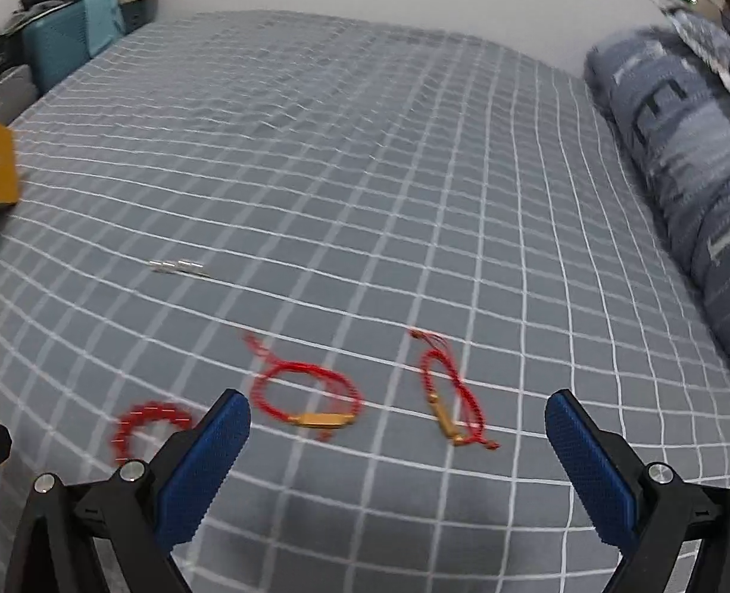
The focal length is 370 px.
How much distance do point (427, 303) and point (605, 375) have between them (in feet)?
0.58

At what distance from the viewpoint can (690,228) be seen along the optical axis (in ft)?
1.19

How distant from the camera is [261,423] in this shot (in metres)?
0.23

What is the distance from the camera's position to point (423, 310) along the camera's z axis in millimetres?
310

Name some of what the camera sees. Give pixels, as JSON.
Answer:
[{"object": "red bead bracelet", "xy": [145, 428]}]

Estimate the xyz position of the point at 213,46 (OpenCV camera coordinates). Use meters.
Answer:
(-0.401, -0.623, 0.712)

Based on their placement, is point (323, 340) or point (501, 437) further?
point (323, 340)

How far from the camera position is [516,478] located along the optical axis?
217 millimetres

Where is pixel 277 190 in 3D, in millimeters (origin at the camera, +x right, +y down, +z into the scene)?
(-103, -121, 402)

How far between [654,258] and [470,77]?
1.760 ft

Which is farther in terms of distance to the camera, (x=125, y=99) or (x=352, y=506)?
(x=125, y=99)

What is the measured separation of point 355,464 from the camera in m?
0.22

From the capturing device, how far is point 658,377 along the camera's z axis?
0.27 meters

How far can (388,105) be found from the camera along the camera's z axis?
58.4cm

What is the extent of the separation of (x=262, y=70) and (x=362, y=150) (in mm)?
392

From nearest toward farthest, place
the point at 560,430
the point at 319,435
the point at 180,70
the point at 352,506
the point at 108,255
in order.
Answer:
the point at 560,430, the point at 352,506, the point at 319,435, the point at 108,255, the point at 180,70

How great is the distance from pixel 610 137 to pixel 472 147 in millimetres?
394

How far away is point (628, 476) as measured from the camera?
0.06 meters
